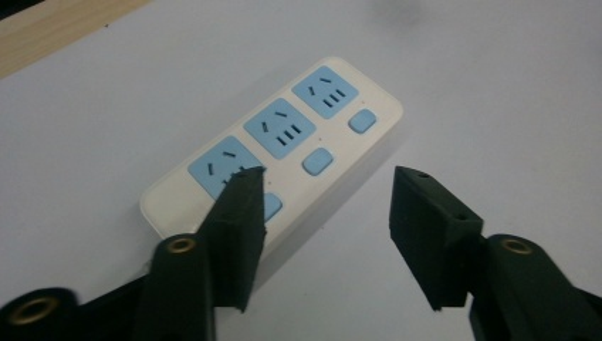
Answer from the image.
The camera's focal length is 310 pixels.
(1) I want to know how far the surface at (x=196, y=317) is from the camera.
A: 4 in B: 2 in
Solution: B
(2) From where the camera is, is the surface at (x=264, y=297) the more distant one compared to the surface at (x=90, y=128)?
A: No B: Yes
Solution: A
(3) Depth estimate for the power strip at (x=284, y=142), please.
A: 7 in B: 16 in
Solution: A
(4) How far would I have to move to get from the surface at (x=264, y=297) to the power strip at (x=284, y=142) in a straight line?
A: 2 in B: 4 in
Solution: B
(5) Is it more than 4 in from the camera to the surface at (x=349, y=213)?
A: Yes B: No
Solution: A
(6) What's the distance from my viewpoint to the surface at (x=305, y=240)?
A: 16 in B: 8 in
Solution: B
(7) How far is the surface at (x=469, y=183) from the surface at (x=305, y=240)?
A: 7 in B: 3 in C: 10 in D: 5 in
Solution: D
